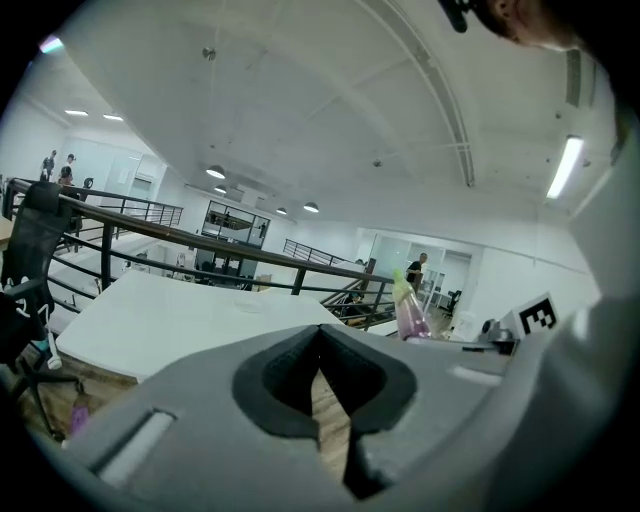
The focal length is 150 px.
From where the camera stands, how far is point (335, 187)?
5553 mm

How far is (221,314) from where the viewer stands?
0.577m

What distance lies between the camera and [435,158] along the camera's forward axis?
2.568 m

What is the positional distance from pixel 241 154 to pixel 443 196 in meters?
6.459

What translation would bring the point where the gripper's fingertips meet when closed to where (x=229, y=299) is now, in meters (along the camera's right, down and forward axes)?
(-0.513, 0.196, 0.638)

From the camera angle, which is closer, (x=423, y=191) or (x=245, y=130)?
(x=245, y=130)

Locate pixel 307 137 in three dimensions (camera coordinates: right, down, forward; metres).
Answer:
(-0.333, -3.022, 3.302)

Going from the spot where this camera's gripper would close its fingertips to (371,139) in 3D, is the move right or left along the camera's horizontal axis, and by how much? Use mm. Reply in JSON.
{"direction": "right", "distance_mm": 1172}

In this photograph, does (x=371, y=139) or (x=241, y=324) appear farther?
(x=371, y=139)

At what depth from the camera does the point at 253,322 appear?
2.023 feet

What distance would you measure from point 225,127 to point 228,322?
4.800m

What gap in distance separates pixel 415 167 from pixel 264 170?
5136mm

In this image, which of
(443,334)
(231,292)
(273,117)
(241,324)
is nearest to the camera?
(241,324)

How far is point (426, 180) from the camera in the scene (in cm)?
348.3

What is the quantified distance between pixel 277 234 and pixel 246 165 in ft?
11.214

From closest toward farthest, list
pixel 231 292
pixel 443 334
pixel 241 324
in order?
pixel 241 324 → pixel 231 292 → pixel 443 334

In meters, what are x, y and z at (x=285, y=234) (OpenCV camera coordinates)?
(-1.730, -1.008, 7.319)

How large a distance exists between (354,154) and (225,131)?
3.616 metres

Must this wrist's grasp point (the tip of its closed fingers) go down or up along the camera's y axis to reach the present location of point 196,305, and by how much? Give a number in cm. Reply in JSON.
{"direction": "down", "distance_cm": 17.8}

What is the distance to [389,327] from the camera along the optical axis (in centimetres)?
278.9

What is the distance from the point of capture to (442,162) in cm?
257.0

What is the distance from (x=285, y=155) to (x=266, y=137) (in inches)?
35.21

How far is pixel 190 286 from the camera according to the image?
0.689 metres

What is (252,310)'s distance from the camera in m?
0.722

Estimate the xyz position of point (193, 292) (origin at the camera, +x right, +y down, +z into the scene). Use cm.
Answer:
(-66.9, 19.9, 64.6)

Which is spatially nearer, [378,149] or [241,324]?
[241,324]

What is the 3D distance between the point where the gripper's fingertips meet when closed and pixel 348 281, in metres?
4.205
